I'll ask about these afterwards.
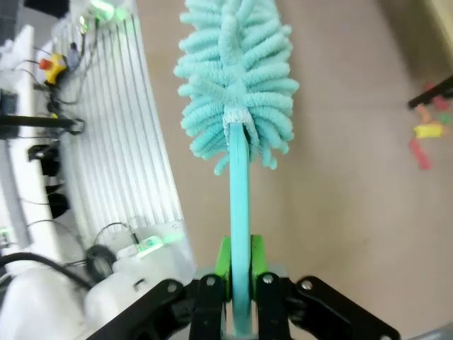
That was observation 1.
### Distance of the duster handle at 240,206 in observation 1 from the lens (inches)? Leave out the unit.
4.7

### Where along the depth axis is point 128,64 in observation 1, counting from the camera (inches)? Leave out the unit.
24.1

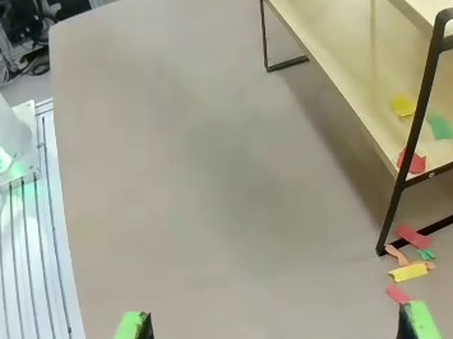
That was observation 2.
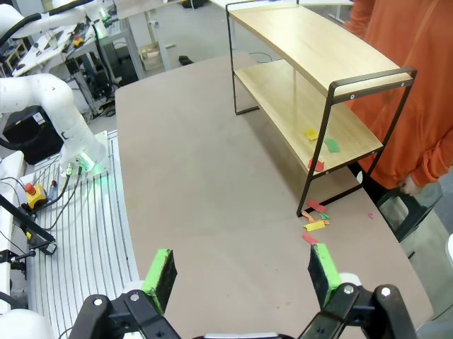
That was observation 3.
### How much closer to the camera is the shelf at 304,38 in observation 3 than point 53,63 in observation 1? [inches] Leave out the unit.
9.4

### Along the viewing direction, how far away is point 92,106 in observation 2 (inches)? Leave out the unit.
32.1

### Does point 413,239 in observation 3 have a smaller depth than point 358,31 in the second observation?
no

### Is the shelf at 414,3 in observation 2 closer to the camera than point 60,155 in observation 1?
yes

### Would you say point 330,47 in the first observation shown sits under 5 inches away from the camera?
no

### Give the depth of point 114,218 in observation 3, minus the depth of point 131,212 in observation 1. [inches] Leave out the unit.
6.0

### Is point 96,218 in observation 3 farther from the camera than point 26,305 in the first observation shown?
yes

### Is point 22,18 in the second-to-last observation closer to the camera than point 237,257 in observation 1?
no

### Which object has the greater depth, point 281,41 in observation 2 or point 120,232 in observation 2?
point 281,41 in observation 2

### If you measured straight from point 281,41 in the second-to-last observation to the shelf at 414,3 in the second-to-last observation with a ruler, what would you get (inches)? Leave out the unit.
21.4

